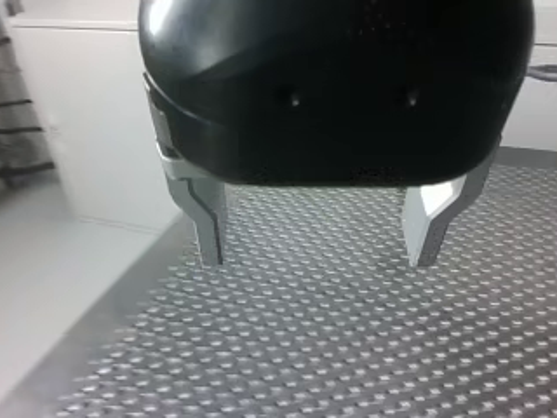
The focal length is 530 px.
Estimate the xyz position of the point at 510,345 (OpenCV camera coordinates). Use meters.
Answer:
(0.200, 0.118, 0.454)

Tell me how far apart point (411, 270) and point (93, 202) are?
5.070ft

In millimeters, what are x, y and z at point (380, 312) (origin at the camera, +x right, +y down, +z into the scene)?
(97, 98, 498)

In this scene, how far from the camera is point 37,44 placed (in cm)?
157.2

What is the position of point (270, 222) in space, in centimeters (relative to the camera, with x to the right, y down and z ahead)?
(-1.0, 1.6, 64.2)

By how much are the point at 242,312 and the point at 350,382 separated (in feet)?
0.425

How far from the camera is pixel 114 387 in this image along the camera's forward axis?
1.451ft

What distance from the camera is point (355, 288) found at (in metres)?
0.529

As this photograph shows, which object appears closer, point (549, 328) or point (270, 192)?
point (549, 328)

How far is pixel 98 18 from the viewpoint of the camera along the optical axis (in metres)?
1.507

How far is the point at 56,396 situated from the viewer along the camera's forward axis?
0.437 metres

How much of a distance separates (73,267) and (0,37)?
0.834 m

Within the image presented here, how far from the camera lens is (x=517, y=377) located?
0.426 meters

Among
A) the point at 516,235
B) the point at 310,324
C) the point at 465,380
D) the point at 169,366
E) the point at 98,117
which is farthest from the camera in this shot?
the point at 98,117

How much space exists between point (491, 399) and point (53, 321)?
1.422 m

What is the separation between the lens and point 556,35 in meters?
1.120

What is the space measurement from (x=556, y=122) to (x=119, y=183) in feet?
4.243

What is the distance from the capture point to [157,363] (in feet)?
1.517

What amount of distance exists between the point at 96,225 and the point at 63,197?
293 millimetres

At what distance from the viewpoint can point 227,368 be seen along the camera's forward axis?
0.453m

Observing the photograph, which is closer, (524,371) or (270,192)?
(524,371)

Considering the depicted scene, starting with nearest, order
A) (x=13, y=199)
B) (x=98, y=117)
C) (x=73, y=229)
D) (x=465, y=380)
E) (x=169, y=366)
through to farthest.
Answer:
(x=465, y=380)
(x=169, y=366)
(x=98, y=117)
(x=73, y=229)
(x=13, y=199)

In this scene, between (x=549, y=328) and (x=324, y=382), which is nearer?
(x=324, y=382)
